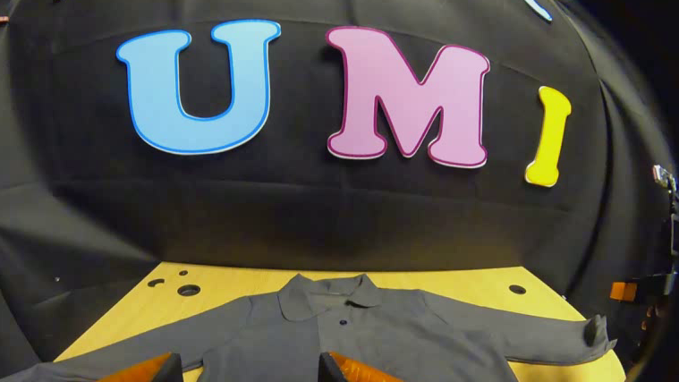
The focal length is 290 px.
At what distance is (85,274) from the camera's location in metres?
0.52

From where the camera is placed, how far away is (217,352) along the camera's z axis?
333 mm

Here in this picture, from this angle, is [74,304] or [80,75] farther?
[74,304]

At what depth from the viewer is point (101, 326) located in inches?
13.12

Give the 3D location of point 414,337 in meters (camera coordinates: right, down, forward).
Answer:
(0.149, 0.271, 0.426)

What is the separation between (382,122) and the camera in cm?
53.9

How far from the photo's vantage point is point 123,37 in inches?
15.24

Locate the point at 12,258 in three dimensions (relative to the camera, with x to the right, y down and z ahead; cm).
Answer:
(-77.6, 15.3, 32.9)

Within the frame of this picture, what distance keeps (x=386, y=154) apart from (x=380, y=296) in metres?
0.33

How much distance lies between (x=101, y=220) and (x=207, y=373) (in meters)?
0.54

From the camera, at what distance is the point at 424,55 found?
506 millimetres

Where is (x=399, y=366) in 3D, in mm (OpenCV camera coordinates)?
(111, 280, 346)

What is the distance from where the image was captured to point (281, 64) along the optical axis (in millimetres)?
477

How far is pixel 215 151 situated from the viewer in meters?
0.51

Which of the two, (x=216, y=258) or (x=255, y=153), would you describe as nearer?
(x=255, y=153)

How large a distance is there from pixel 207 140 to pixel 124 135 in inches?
7.66

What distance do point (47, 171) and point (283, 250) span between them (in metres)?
0.67

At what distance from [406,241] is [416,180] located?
17.1cm

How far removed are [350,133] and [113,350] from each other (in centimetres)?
60.3

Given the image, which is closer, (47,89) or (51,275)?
(47,89)

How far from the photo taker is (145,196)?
53.2 cm
